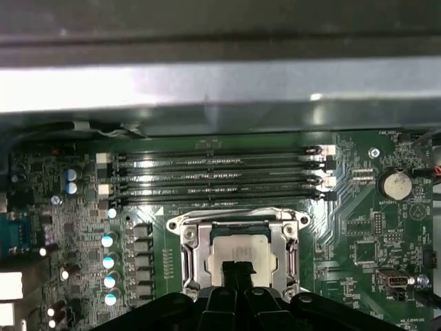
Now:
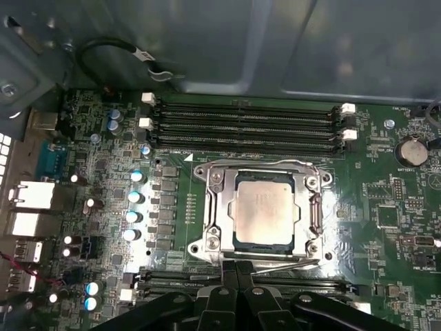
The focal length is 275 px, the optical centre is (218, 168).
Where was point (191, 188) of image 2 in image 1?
[165, 243]
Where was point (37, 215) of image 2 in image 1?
[12, 304]
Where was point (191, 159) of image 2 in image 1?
[162, 213]
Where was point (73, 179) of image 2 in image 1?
[42, 253]
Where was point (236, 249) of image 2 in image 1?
hidden
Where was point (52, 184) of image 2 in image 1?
[19, 273]
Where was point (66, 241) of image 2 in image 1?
[49, 314]
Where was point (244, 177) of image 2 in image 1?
[219, 232]
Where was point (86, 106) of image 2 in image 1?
[38, 163]
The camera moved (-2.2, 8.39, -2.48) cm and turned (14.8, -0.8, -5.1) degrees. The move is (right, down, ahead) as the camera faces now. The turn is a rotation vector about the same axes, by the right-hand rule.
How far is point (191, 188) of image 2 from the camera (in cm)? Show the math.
Same point in image 1: (165, 243)
Lens distortion: small
Without the rotation = (165, 243) rotated by (-14.8, 0.8, 5.1) degrees = (153, 321)
Shift in y = 321 - 188 = 133 px
Pixels from centre = 321 - 168 = 153 px
Depth = (focal length * move down - pixels from centre * move ahead) / shift = (275 * 8.39 - 153 * (-2.48)) / 133 = (2307.25 - (-379.44)) / 133 = 2686.69 / 133 = 20.2 cm
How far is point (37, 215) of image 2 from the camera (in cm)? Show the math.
Same point in image 1: (12, 304)
Lens distortion: small
Without the rotation = (12, 304) rotated by (-14.8, 0.8, 5.1) degrees = (-34, 381)
Shift in y = 381 - 215 = 166 px
Pixels from centre = 381 - 168 = 213 px
Depth = (focal length * move down - pixels from centre * move ahead) / shift = (275 * 8.39 - 213 * (-2.48)) / 166 = (2307.25 - (-528.24)) / 166 = 2835.49 / 166 = 17.1 cm
